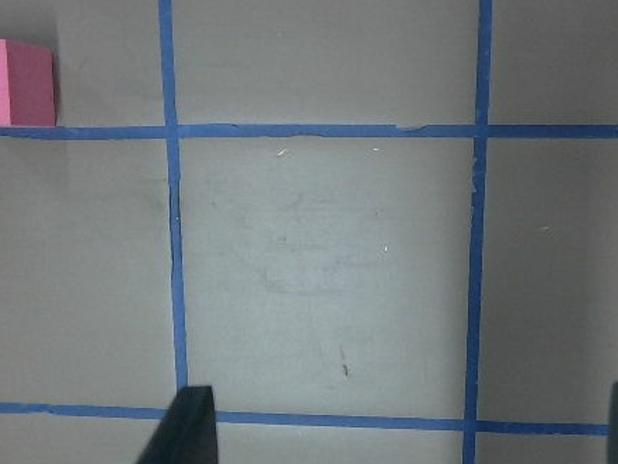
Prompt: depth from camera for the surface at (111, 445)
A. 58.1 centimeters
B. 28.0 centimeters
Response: A. 58.1 centimeters

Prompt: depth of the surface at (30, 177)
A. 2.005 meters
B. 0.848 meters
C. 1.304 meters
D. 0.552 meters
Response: D. 0.552 meters

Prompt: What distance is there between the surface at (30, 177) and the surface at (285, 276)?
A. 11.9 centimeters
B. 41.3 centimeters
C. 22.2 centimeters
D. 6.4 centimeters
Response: C. 22.2 centimeters

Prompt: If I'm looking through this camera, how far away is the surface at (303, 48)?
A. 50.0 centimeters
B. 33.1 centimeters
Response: A. 50.0 centimeters

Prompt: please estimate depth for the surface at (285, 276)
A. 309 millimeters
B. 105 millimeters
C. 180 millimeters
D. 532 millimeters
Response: D. 532 millimeters

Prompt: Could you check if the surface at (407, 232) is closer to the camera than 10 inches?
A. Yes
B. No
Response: B. No

